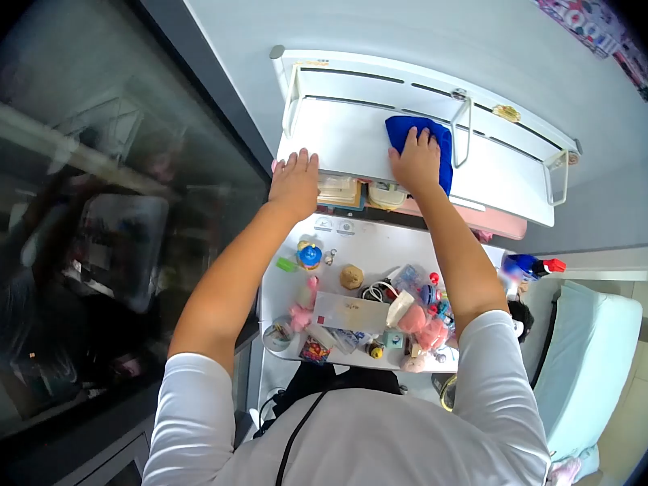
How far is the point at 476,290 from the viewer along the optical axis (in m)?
0.307

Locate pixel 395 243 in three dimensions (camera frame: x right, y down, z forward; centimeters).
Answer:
(21.5, 0.1, 72.7)

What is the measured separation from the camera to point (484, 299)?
29.8 centimetres

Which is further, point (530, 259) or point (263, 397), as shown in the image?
point (263, 397)

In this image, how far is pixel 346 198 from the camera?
2.155 ft

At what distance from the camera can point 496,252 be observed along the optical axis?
0.706m

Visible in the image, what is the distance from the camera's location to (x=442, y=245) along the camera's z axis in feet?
1.217

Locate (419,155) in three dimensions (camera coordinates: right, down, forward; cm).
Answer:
(19.2, -17.8, 45.6)

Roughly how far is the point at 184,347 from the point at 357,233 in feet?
1.895

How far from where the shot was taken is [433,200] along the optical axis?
38.3 centimetres

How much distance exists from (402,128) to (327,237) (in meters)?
0.378

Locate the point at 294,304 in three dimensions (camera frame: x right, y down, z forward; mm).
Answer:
(-81, 168, 664)

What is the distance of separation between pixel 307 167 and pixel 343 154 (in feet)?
0.333

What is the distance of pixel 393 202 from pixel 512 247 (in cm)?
55.8

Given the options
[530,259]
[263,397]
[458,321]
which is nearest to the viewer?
[458,321]

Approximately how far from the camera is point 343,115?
54.2 cm

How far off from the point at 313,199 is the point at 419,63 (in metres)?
0.381

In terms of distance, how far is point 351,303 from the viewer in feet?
2.055

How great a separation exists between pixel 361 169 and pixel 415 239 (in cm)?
30.6

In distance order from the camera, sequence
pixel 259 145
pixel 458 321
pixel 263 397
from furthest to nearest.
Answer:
pixel 263 397
pixel 259 145
pixel 458 321

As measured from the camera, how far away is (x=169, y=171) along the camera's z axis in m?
0.927

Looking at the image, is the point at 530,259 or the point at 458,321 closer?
the point at 458,321
